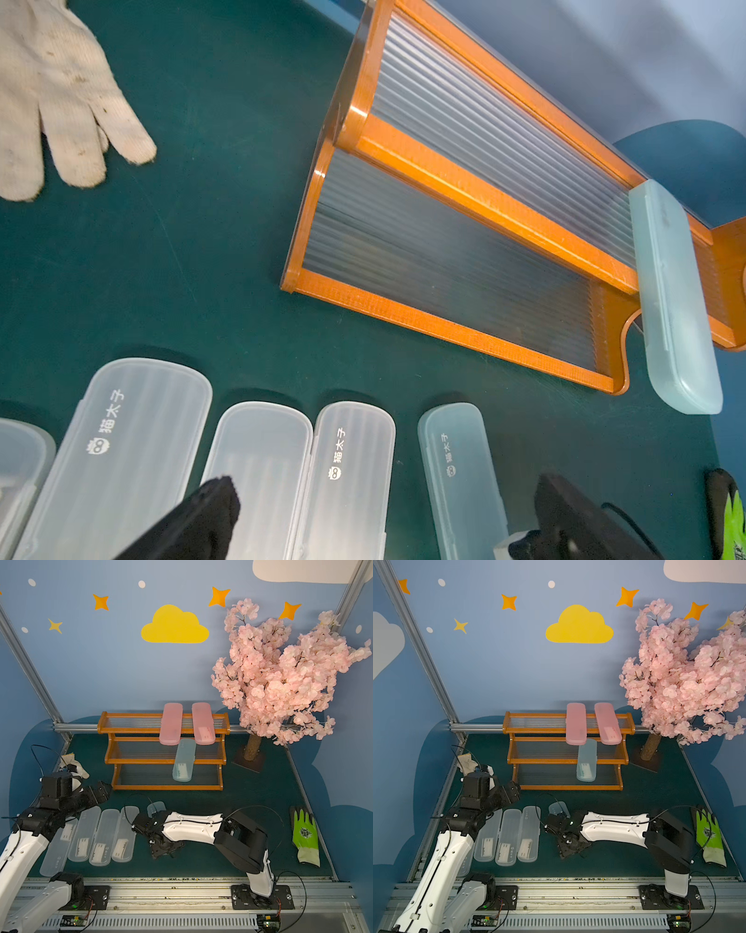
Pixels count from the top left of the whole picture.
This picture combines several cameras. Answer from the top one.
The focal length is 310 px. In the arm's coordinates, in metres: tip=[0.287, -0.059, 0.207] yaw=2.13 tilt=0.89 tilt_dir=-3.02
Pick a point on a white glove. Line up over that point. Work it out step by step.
White glove: pixel (41, 97)
Where the gripper would land: (282, 437)
Gap right in the picture: about -0.196 m
Gap up in the picture: about 0.229 m
Picture right, in the arm's axes = (cos(yaw), sin(yaw)) = (cos(2.13), sin(2.13)) = (-0.531, 0.848)
Picture up, in the arm's axes = (-sin(yaw), cos(yaw)) = (-0.848, -0.531)
Move = gap right * picture right + gap up * picture up = -0.196 * (-0.531, 0.848) + 0.229 * (-0.848, -0.531) = (-0.090, -0.288) m
New position = tip + move = (0.287, -0.059) + (-0.090, -0.288) = (0.197, -0.347) m
Distance to move = sqrt((-0.090)^2 + (-0.288)^2) = 0.302 m
Already lined up (within 0.02 m)? 0.302 >= 0.02, so no
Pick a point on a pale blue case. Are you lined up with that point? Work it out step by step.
Pale blue case: pixel (676, 300)
Where the gripper would land: (282, 437)
Gap right in the picture: about 0.285 m
Gap up in the picture: about 0.101 m
Picture right, in the arm's axes = (cos(yaw), sin(yaw)) = (cos(2.13), sin(2.13)) = (-0.531, 0.848)
Picture up, in the arm's axes = (-sin(yaw), cos(yaw)) = (-0.848, -0.531)
Move = gap right * picture right + gap up * picture up = 0.285 * (-0.531, 0.848) + 0.101 * (-0.848, -0.531) = (-0.237, 0.188) m
New position = tip + move = (0.287, -0.059) + (-0.237, 0.188) = (0.050, 0.129) m
Distance to move = sqrt((-0.237)^2 + 0.188^2) = 0.303 m
Lined up (within 0.02 m)? 0.303 >= 0.02, so no
